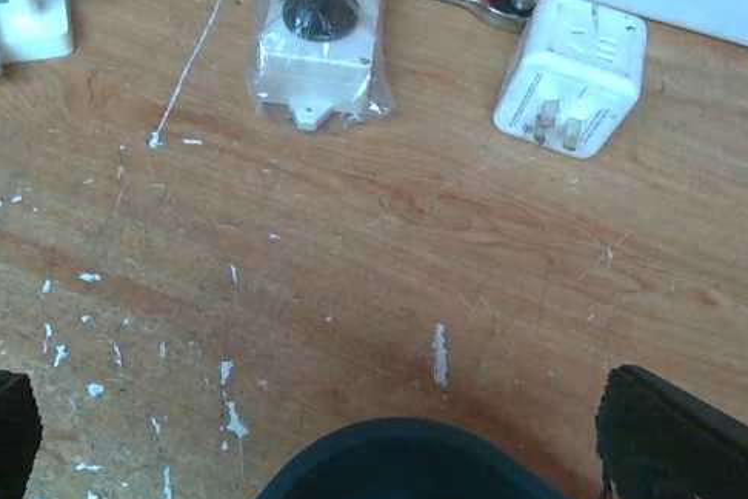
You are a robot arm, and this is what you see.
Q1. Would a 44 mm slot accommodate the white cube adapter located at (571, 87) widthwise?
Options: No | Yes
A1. No

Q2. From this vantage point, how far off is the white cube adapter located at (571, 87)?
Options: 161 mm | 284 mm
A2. 284 mm

